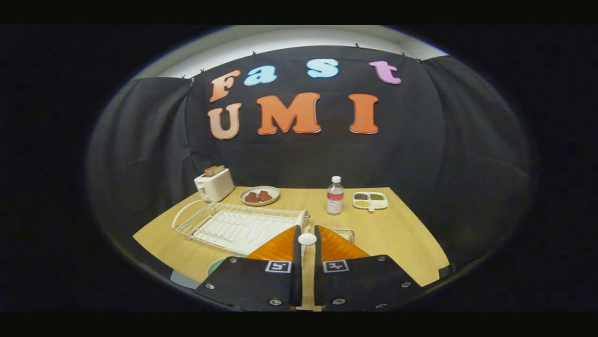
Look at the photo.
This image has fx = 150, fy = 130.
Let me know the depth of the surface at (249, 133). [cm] 79.9
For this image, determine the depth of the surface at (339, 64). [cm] 59.0
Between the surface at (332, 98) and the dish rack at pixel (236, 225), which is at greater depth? surface at (332, 98)
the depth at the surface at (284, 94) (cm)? 69.4
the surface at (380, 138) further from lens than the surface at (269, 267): Yes.
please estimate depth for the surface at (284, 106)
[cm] 72.0
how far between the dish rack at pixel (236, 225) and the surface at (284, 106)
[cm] 67.1
